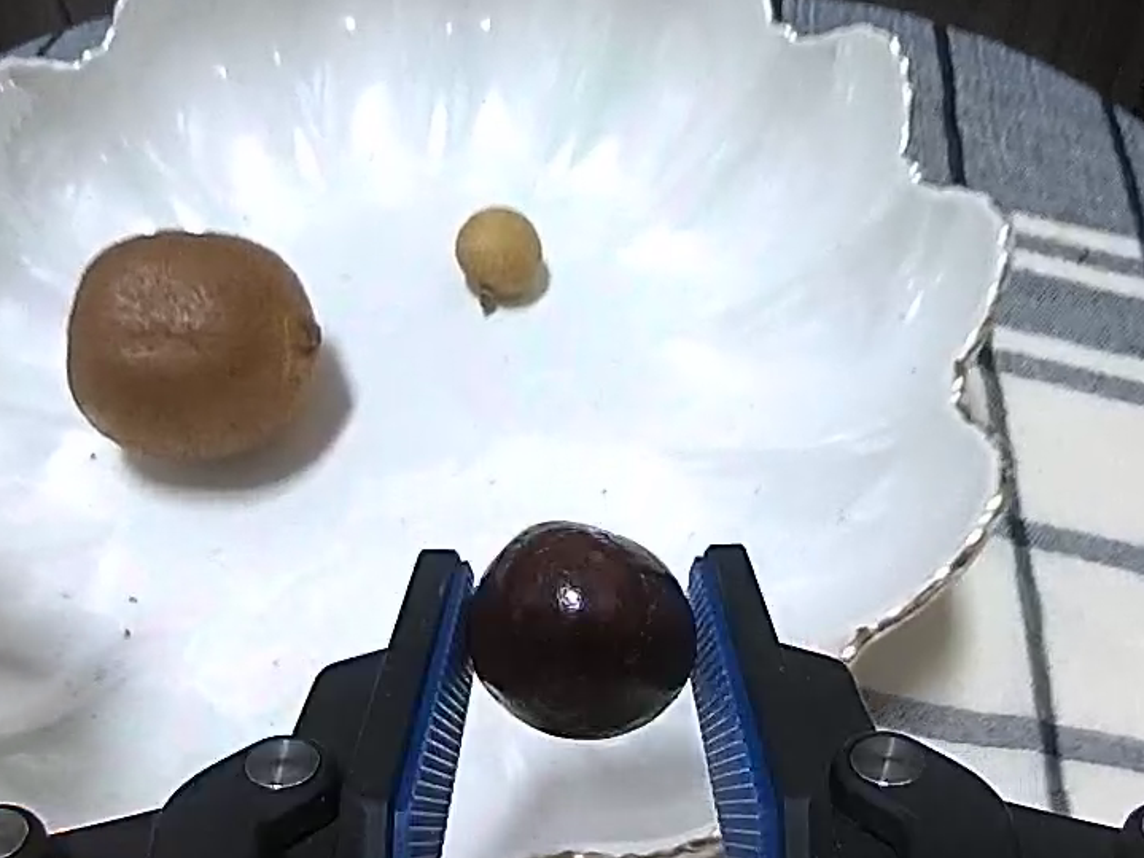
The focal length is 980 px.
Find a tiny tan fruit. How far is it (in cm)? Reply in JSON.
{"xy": [497, 255], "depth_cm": 25.5}
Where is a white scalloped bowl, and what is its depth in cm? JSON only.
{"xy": [724, 180], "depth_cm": 26.4}
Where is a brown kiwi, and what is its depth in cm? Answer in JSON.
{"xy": [191, 343], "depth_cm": 20.7}
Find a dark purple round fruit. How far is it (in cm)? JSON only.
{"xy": [581, 653], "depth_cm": 10.7}
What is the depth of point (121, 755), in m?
0.177
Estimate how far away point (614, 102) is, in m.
0.283
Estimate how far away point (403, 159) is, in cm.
29.7
